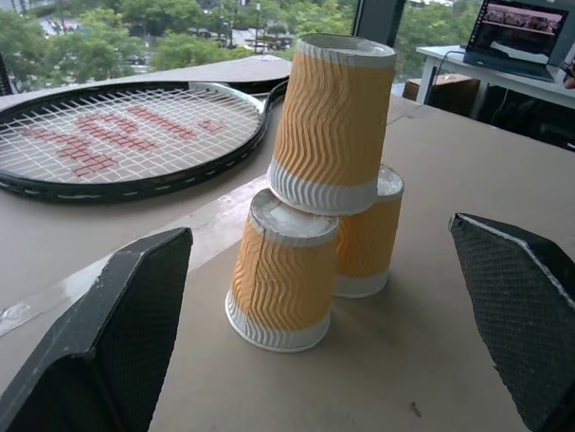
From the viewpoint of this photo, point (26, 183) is 320mm away.
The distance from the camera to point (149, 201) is 344mm.
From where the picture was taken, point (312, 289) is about 208mm away.
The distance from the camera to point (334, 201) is 192mm.
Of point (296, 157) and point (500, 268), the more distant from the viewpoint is point (296, 157).
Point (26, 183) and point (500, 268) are 365mm apart.
